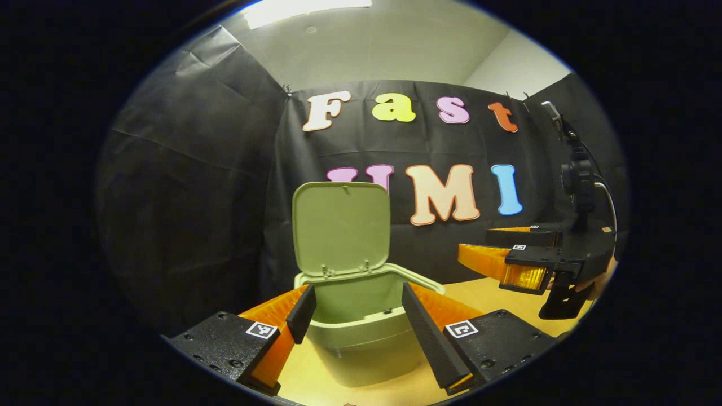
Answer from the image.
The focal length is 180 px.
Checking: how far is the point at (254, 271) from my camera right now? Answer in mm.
~675 millimeters

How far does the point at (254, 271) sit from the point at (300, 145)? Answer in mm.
~760 millimeters

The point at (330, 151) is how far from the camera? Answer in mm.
~838 millimeters

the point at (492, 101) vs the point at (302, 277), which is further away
the point at (492, 101)

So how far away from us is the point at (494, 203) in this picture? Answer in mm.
~690 millimeters

